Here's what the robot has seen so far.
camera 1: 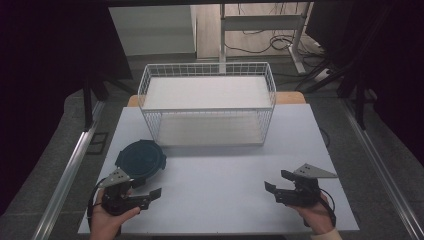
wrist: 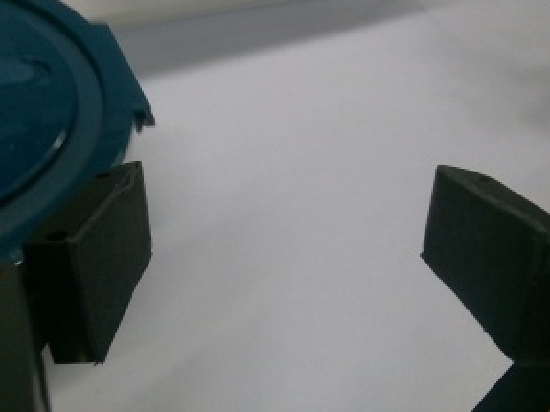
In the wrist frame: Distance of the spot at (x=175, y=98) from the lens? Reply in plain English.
Its depth is about 25.1 cm.
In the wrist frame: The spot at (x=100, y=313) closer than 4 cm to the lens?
No.
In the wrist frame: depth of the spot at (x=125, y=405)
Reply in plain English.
15.8 cm from the camera.
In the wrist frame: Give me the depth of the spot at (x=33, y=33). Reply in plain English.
I'd say 16.0 cm.
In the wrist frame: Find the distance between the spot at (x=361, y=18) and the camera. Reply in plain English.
Looks like 37.0 cm.
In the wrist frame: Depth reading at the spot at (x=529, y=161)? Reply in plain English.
Somewhere near 33.2 cm.
